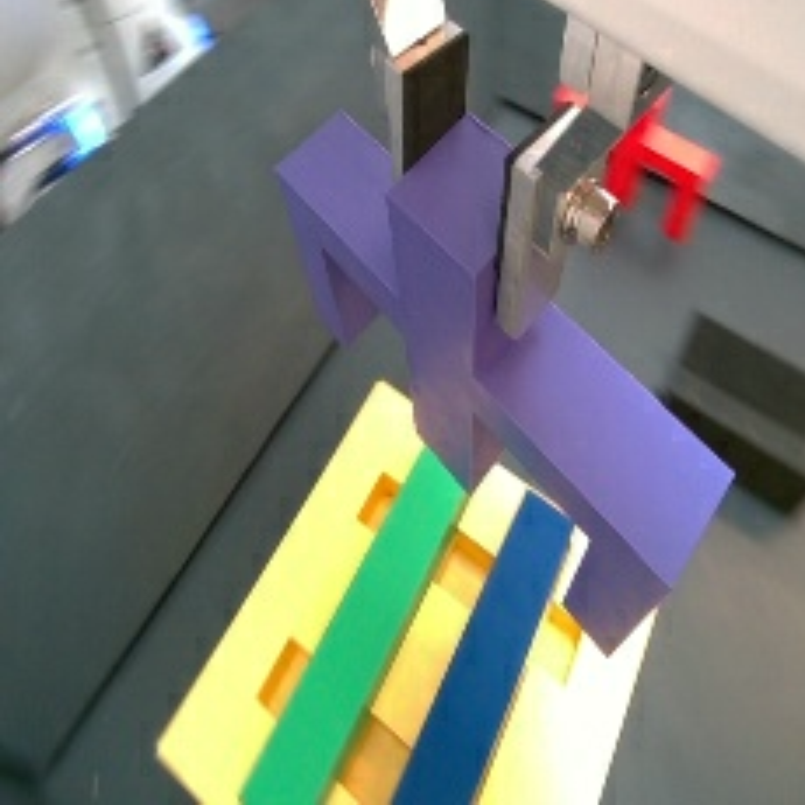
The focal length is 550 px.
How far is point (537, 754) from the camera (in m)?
0.317
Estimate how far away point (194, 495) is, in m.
0.420
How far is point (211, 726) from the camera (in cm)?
32.3
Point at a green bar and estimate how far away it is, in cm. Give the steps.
Location: (302, 754)
Opposite edges: (330, 624), (391, 656)
Span in the image = √((391 − 330)² + (656 − 624)²) = 69 px
Physical span ≈ 3.9 cm
Depth = focal length × physical span ÷ span in the image = 550 × 3.9 ÷ 69 = 31.1 cm
